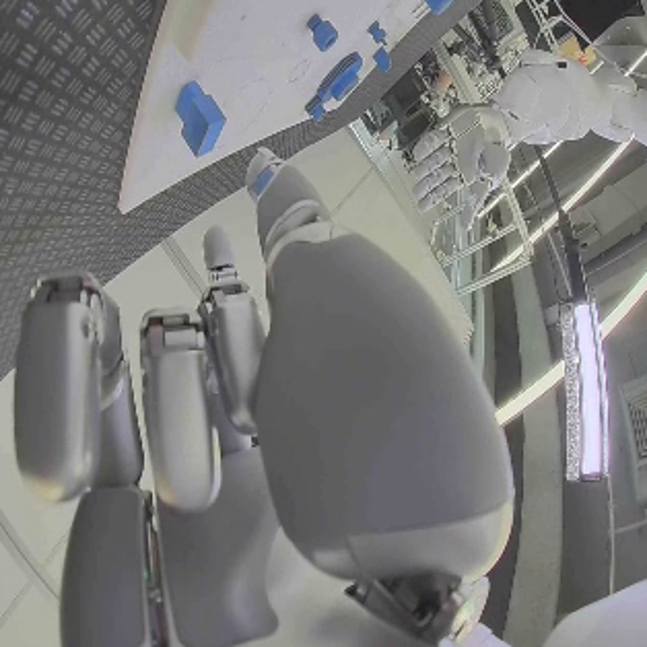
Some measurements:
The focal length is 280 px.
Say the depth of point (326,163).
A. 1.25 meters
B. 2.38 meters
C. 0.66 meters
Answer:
A. 1.25 meters
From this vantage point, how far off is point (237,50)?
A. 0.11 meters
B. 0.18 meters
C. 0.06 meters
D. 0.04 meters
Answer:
A. 0.11 meters
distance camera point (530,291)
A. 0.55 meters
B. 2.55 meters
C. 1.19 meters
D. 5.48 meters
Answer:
B. 2.55 meters
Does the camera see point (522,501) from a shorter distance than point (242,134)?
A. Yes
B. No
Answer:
B. No
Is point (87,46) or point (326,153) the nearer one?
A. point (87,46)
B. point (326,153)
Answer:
A. point (87,46)
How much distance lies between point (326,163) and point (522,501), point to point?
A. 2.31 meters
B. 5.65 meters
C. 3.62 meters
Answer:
A. 2.31 meters
